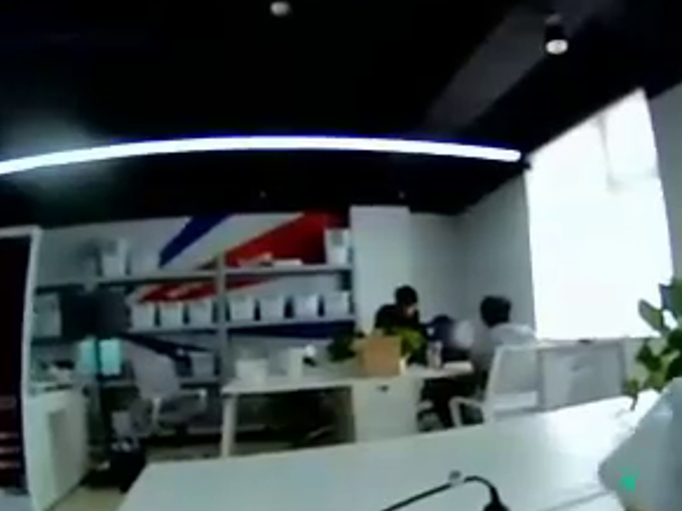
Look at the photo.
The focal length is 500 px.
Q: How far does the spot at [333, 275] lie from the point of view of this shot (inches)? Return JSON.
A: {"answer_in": 211.1}
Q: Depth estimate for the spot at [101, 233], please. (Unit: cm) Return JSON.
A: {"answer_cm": 518.8}
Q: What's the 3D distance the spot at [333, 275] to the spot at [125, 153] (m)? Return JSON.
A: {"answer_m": 2.634}
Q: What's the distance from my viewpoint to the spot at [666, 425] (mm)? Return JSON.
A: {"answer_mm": 184}
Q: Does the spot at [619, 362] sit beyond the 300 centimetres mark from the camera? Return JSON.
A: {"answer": false}
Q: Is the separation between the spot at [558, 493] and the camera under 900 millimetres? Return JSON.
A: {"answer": true}
